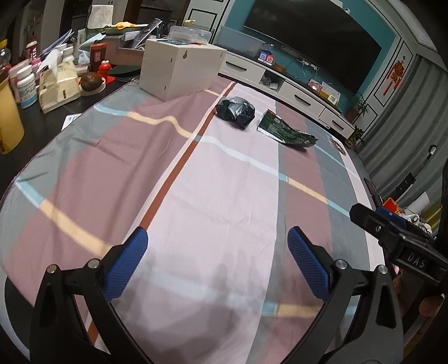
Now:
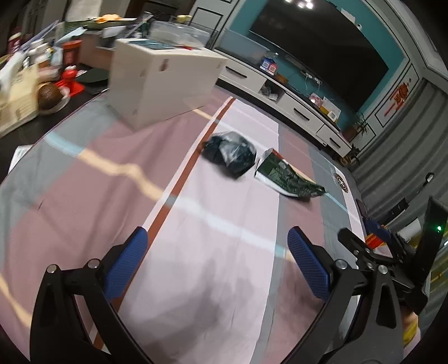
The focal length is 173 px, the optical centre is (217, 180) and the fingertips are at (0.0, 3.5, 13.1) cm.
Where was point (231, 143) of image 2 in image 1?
[236, 103]
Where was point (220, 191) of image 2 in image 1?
[232, 135]
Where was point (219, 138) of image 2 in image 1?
[227, 101]
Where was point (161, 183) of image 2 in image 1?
[189, 129]
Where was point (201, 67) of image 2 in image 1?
[209, 56]
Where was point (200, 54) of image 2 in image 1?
[208, 47]
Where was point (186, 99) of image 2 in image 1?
[199, 80]
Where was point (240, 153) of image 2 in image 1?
[243, 109]
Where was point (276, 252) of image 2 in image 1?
[279, 177]
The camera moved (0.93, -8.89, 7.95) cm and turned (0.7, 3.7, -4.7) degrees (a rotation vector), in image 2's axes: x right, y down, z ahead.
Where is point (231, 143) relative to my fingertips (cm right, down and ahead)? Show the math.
In image 1: (236, 103)
Lens distortion: too large to triangulate
Depth by eye ≈ 23.1 cm
Right of the camera ≈ 2.0 cm
Down from the camera ≈ -5.1 cm
Offset = (right, down, depth) - fingertips = (2.0, -5.1, 23.1) - (0.0, 3.5, 13.1) = (2.0, -8.6, 10.0) cm
If I closed now, would that point be between the fingertips? no
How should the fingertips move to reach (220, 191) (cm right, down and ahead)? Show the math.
In image 1: (232, 135)
Lens distortion: small
Corrected for the turn = (232, 135) rotated by (-0.7, -3.7, 4.7) degrees = (224, 138)
Parallax in y = 138 - 191 = -53 px
Pixels from centre = 138 - 180 = -42 px
Depth = (focal length · move down - pixels from centre · move ahead) / parallax = (173 · (-8.89) - (-42) · 7.95) / (-53) = (-1537.97 - (-333.9)) / (-53) = -1204.07 / (-53) = 22.7 cm
Right of the camera = (x - centre x) · depth / focal length = (220 - 217) · 22.7 / 173 = 0.4 cm
Down from the camera = (y - centre y) · depth / focal length = (191 - 180) · 22.7 / 173 = 1.4 cm
Offset = (right, down, depth) - fingertips = (0.4, 1.4, 22.7) - (0.0, 3.5, 13.1) = (0.4, -2.1, 9.6) cm
If I closed now, would that point be between the fingertips? no
